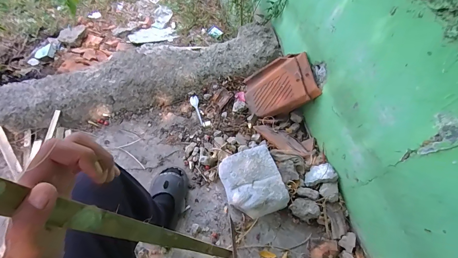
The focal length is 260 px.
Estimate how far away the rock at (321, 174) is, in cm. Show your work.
Endpoints: (304, 181), (337, 174)
Real size: about 12.6 cm
Size in pixels = sqrt((337 - 304)^2 + (181 - 174)^2) = 34 px
Distance from the camera = focal length * real size / size in pixels = 260 * 12.6 / 34 = 96.4 cm
